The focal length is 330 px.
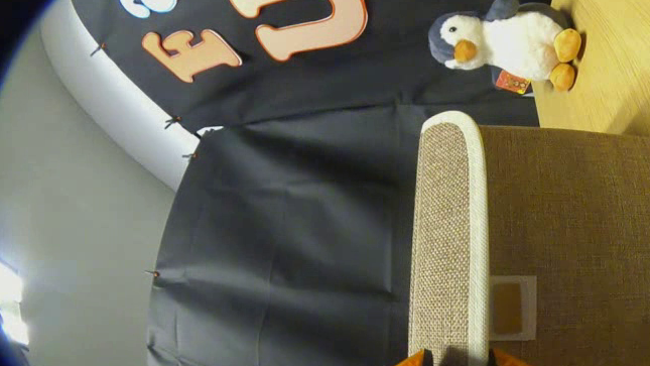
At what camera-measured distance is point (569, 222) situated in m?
0.15

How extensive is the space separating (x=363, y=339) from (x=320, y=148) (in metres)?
0.72

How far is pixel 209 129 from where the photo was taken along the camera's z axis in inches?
60.82

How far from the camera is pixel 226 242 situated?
115.2 centimetres

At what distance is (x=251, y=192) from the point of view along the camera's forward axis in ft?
3.98

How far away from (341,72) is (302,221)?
0.54m

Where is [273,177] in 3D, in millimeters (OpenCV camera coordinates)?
(-189, -27, 1198)

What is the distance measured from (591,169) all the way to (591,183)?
1.2 centimetres

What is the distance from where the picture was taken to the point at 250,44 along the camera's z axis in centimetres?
91.2

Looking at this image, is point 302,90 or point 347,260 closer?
point 347,260

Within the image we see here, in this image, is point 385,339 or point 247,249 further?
point 247,249

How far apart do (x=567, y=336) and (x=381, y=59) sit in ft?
3.02

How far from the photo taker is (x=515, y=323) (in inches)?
5.33

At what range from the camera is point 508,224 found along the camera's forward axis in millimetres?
161

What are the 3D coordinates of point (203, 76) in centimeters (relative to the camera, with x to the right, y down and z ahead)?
(-47.9, -43.6, 110.5)

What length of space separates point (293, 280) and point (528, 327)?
89.1cm

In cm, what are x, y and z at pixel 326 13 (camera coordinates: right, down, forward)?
(-4.1, -48.4, 74.7)

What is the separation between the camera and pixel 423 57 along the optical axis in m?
0.84

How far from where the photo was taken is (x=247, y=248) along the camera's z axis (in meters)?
1.10

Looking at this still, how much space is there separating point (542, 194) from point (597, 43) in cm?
31.7

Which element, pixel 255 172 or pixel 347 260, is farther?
pixel 255 172

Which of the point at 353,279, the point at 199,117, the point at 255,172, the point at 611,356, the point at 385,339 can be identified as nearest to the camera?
the point at 611,356

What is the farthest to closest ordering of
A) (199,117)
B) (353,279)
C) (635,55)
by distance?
(199,117) > (353,279) > (635,55)
